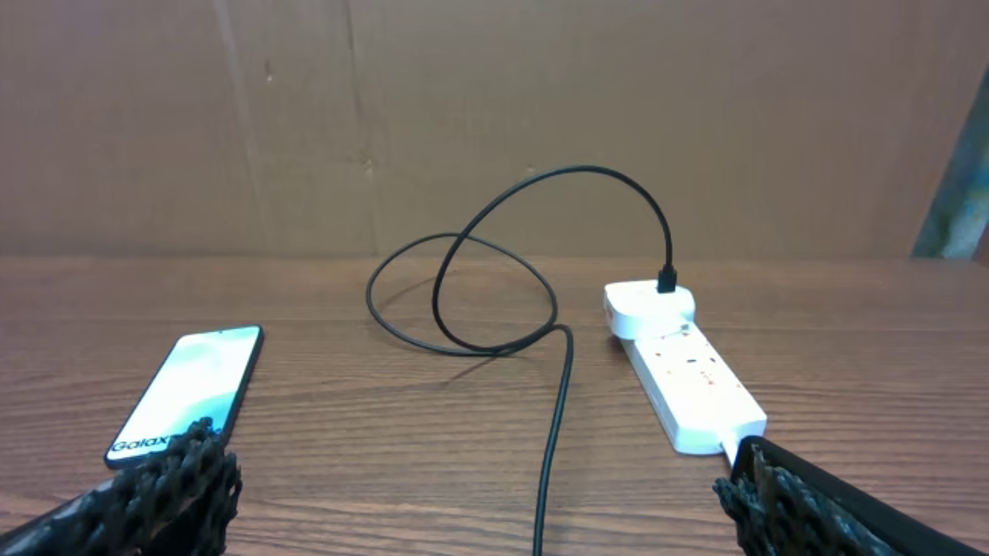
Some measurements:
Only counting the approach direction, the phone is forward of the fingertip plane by 25 cm.
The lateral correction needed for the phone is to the left.
